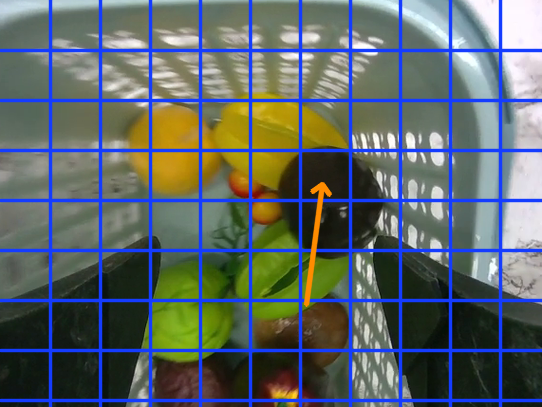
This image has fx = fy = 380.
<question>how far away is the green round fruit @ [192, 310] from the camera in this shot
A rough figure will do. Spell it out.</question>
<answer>Two hundred thirty-nine millimetres.</answer>
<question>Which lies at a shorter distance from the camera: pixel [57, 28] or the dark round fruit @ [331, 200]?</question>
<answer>Pixel [57, 28].</answer>
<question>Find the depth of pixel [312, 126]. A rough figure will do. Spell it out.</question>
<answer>Two hundred thirty-seven millimetres.</answer>
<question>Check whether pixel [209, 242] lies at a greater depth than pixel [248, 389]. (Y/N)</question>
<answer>Y.</answer>
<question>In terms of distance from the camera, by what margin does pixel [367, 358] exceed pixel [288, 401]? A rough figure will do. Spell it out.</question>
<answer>Forty-nine millimetres.</answer>
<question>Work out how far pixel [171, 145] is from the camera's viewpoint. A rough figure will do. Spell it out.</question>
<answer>Two hundred twenty-eight millimetres.</answer>
